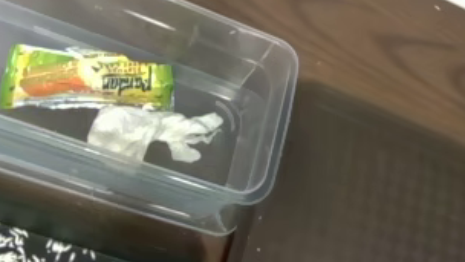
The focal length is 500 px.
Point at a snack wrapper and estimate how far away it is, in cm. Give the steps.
Location: (58, 78)
Endpoints: (4, 76), (172, 78)
Apparent size = √((172 - 4)² + (78 - 76)²) = 168 px
Physical size ≈ 13.2 cm
Distance = focal length × physical size / apparent size = 500 × 13.2 / 168 = 39.3 cm
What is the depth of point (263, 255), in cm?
41.6
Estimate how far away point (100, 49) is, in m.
0.429
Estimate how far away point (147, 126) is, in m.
0.399
